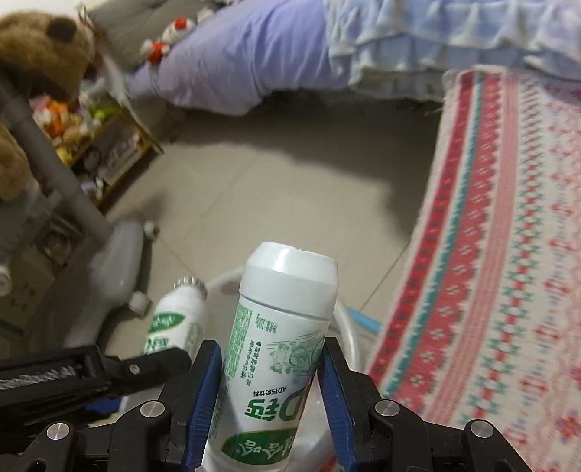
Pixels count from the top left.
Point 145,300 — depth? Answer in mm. 770 millimeters
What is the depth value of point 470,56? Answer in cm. 25.0 centimeters
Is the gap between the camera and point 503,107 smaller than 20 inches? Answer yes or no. Yes
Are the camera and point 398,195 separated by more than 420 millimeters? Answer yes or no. Yes
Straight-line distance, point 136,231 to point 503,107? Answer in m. 0.984 meters
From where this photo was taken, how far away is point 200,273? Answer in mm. 769 millimeters
